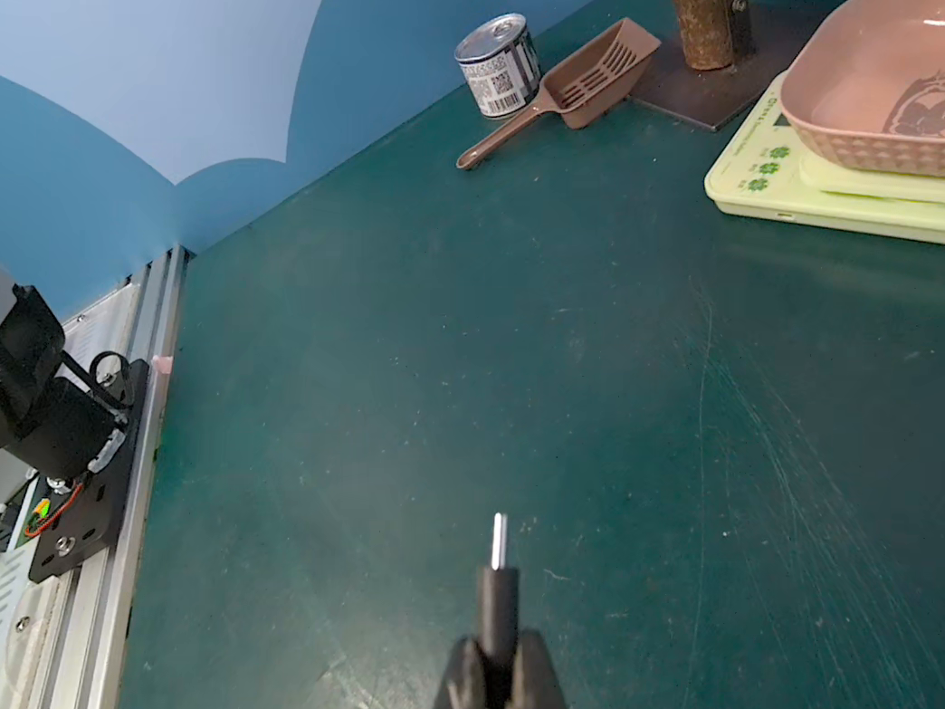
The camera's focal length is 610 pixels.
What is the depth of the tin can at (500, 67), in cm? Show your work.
True size ≈ 7.0 cm
Edges: (467, 82), (534, 52)
Size in pixels = √((534 − 467)² + (82 − 52)²) = 73 px
Distance = focal length × true size / size in pixels = 610 × 7.0 / 73 = 58.5 cm
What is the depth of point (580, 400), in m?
0.350
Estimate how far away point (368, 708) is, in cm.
28.5
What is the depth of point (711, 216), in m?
0.405
